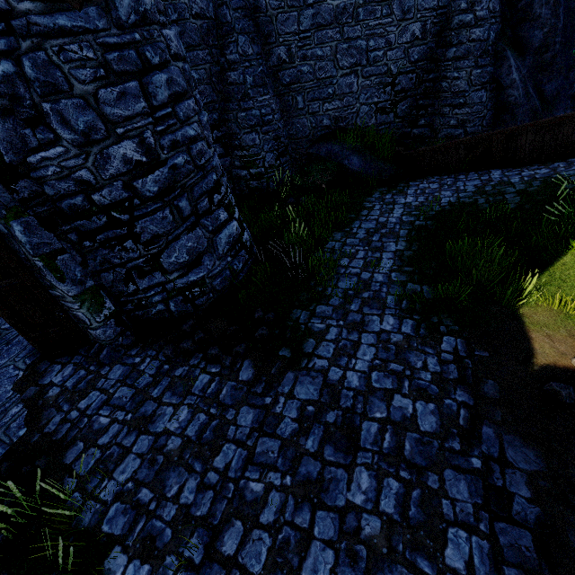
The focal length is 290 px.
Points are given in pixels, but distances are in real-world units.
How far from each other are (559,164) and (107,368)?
1277cm

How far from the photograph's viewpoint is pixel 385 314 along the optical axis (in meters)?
5.52

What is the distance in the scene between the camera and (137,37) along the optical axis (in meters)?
4.45

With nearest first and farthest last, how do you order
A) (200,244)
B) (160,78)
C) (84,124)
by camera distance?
(84,124) → (160,78) → (200,244)

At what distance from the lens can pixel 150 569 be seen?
3.14 meters

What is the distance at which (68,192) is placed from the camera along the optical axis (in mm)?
4492

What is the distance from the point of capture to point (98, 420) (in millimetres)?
4633

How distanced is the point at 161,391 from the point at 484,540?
465cm

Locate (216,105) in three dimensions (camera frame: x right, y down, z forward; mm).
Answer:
(-2434, -6279, 9922)

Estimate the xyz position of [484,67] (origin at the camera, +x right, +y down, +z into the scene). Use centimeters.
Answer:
(706, -786, 1029)

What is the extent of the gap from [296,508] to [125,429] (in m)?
2.88

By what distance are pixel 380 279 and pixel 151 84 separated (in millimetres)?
5591

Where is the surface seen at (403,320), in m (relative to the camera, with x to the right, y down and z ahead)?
(2.17, 0.61, 5.36)

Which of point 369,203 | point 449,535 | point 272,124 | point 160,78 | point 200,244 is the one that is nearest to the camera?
point 449,535

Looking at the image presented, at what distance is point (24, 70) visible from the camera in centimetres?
385

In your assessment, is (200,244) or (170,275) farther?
(200,244)

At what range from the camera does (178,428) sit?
14.2 ft

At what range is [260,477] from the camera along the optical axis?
12.0 feet

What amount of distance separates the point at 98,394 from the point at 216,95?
970cm

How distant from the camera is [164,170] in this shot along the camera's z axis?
5137 mm

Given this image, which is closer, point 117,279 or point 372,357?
point 372,357

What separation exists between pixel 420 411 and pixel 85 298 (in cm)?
566

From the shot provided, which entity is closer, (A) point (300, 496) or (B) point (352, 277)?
(A) point (300, 496)
